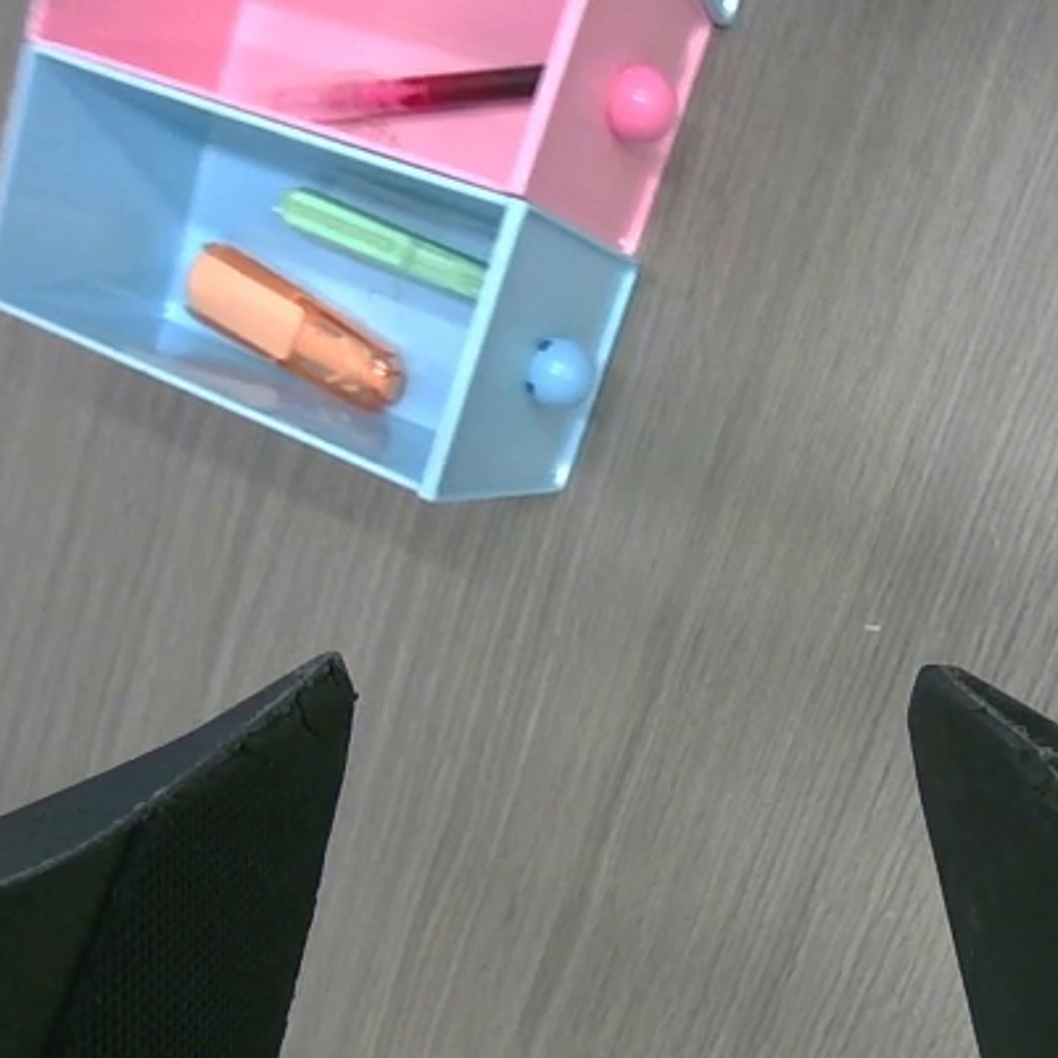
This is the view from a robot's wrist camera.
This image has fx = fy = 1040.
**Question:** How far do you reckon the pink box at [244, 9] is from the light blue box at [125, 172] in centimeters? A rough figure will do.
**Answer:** 7 cm.

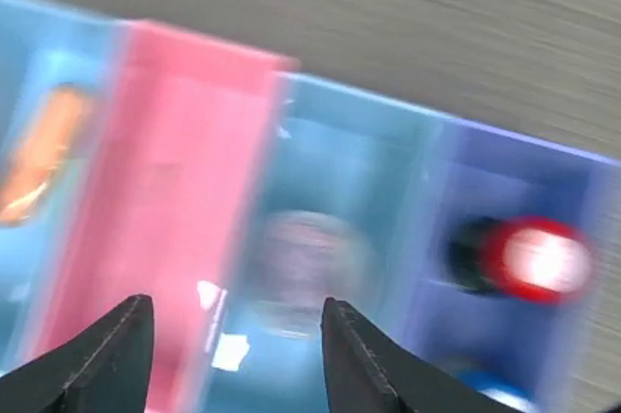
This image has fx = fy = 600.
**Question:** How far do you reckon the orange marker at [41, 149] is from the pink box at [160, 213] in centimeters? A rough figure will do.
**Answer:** 7 cm.

